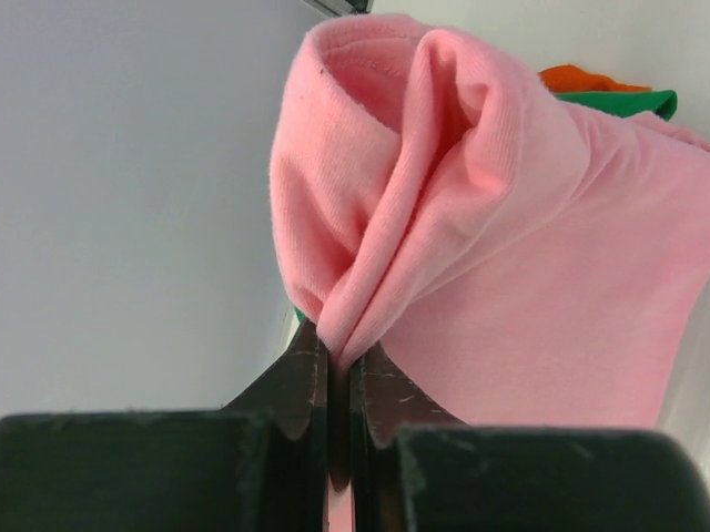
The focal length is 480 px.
**Question:** Find the distance between pixel (466, 77) and the camera. Use inches.
**Answer:** About 4.1 in.

**Question:** Estimate depth: pixel (332, 122). Use inches.
**Answer:** About 4.0 in.

**Question:** Taking depth into account, what's the distance between pixel (8, 116) and pixel (84, 298)? Use inches.
**Answer:** About 6.1 in.

**Question:** Work out how far pixel (331, 184) is from the camera's viewpoint. Use inches.
**Answer:** About 4.1 in.

**Question:** Of the two, pixel (602, 108) and pixel (3, 305), which one is farther back?
**Answer:** Pixel (3, 305).

**Question:** Can you tell me whether pixel (8, 116) or pixel (84, 298) is closer to the camera?
**Answer:** Pixel (8, 116).

**Question:** Quick check: how far is pixel (466, 77) from pixel (3, 305)? Use inches.
**Answer:** About 15.8 in.

